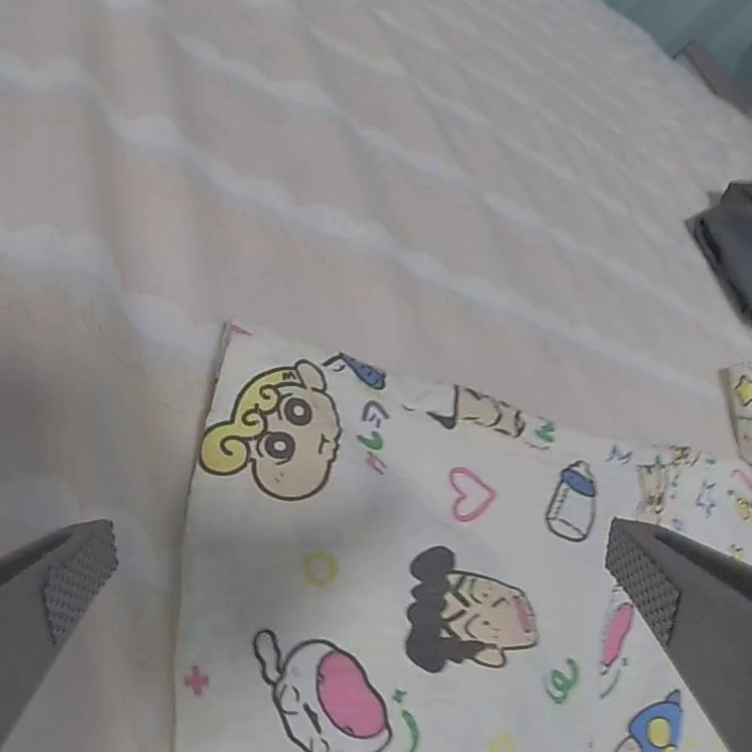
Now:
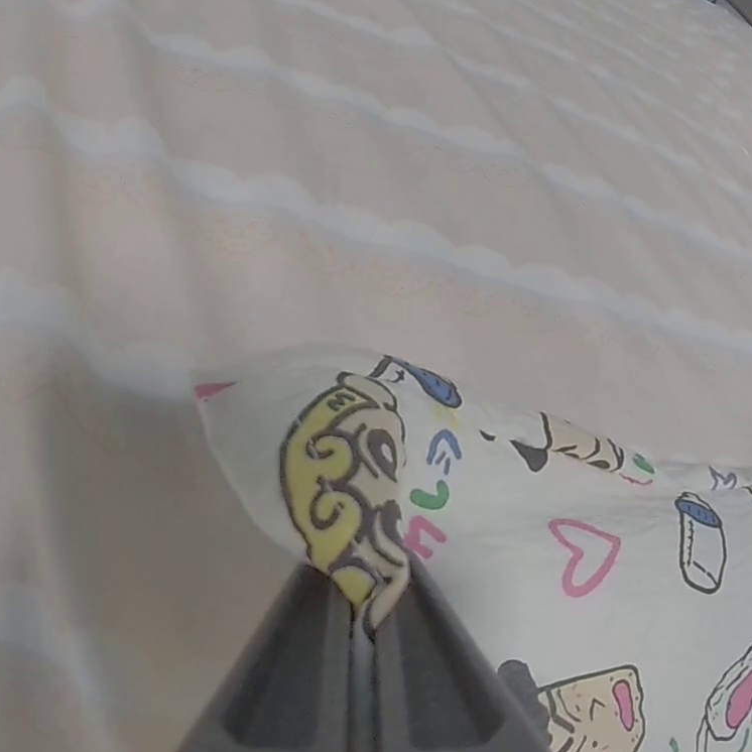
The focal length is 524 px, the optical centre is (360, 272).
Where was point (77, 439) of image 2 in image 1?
[98, 364]
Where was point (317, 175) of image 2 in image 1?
[299, 179]
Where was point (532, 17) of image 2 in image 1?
[497, 59]
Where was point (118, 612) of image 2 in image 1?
[123, 503]
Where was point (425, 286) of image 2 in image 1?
[378, 280]
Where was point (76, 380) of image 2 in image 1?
[99, 318]
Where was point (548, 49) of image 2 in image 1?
[507, 91]
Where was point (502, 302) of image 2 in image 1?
[438, 301]
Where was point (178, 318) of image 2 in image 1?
[183, 279]
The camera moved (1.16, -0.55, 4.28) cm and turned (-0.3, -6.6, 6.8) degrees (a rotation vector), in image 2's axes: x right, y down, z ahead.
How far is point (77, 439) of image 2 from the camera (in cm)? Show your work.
Match in image 1: (98, 364)
Lens distortion: too large to triangulate
Estimated depth ≈ 12.1 cm
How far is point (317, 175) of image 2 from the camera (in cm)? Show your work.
Match in image 1: (299, 179)
Lens distortion: small
With the camera's turn undone = (299, 179) rotated by (0.3, 6.6, -6.8) degrees = (349, 181)
Parallax in x = 349 - 317 = 32 px
Pixels from centre = 349 - 360 = -11 px
Depth = (focal length · move right - pixels from centre · move ahead) / parallax = (524 · 1.16 - (-11) · 4.28) / 32 = (607.84 - (-47.08)) / 32 = 654.92 / 32 = 20.5 cm
